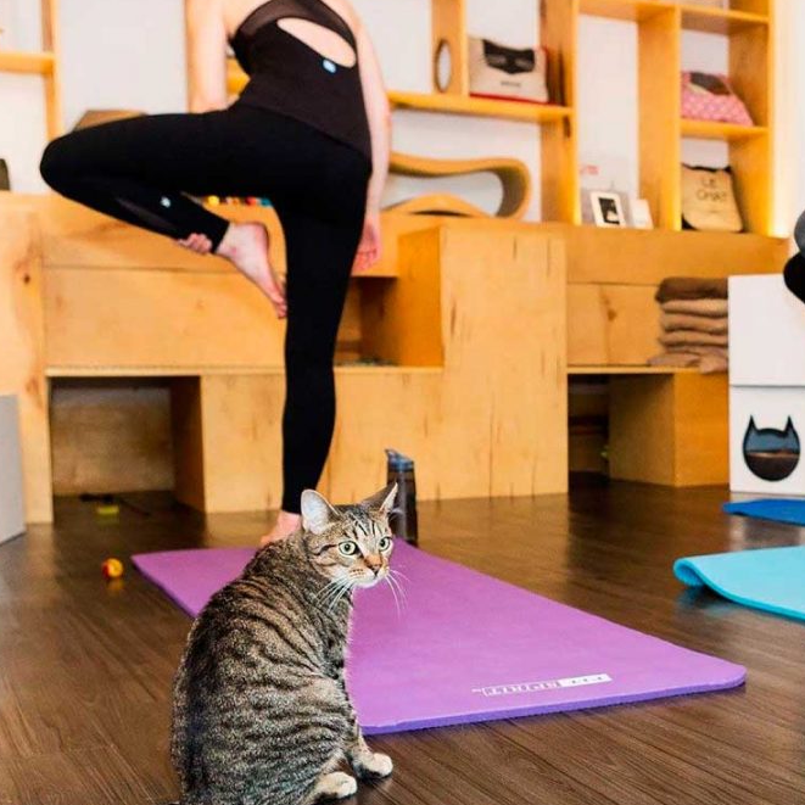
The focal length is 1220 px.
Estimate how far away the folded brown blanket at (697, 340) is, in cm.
422.7
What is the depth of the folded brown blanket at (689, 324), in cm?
420.7
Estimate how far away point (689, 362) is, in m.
4.160
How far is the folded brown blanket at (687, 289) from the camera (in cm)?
419.9
